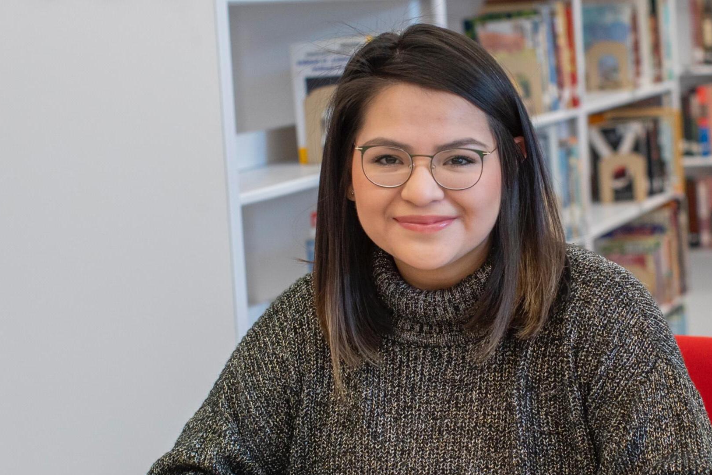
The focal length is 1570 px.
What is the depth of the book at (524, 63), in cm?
338.1
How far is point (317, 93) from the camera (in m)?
2.55
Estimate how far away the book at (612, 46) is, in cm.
413.3
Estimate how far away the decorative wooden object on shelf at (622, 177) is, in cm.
407.0
